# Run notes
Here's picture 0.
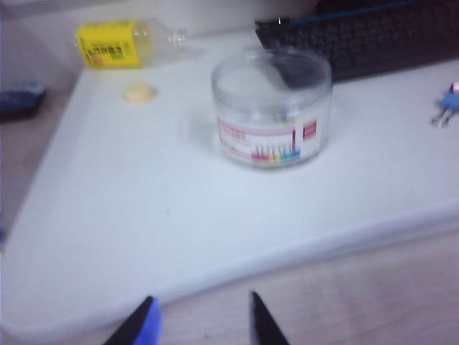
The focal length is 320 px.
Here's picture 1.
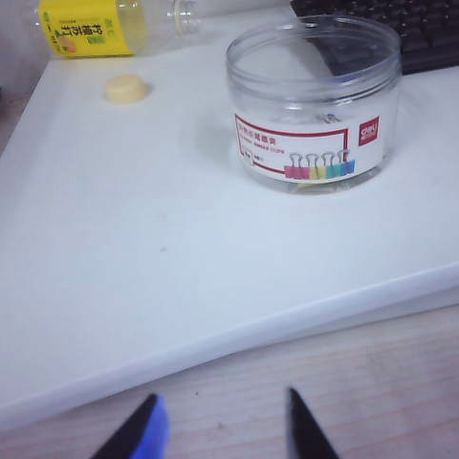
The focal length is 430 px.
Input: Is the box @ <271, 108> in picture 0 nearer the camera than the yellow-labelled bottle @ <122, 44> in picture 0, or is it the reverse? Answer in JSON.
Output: {"value": "box"}
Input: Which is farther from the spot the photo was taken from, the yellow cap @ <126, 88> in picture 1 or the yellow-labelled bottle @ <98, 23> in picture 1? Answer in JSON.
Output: {"value": "yellow-labelled bottle"}
